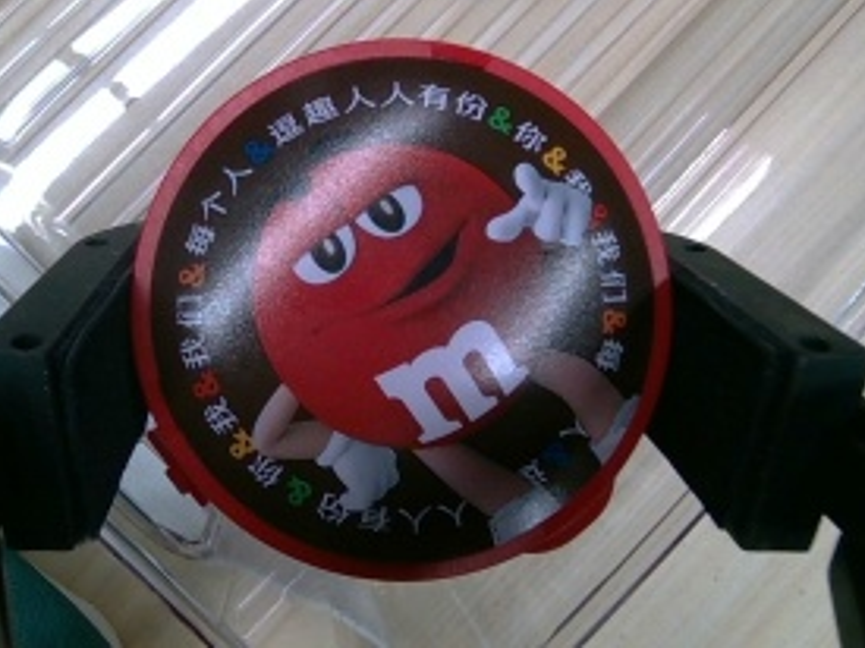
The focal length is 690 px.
(1) Depth of the round red candy tin from the viewer (cm)?
Solution: About 8.2 cm.
(2) Planning a pinch grasp on the round red candy tin: how wide is it (cm)?
Solution: About 6.5 cm.
